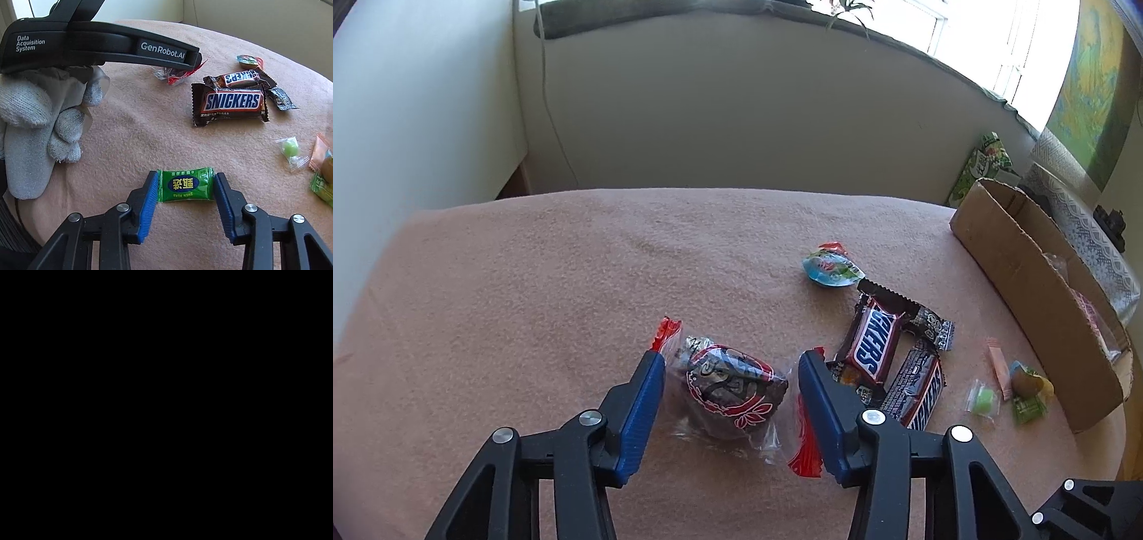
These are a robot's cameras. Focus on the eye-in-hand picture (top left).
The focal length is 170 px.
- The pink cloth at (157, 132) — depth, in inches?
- It's 5.9 inches away.
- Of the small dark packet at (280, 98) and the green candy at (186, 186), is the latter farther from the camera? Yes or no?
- No.
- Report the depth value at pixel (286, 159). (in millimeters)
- Close to 122 millimeters.
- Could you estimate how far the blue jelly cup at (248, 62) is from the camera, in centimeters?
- It's 18.1 centimeters away.
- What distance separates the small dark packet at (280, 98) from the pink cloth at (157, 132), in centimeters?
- Around 14.2 centimeters.
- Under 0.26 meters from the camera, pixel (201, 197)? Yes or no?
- Yes.
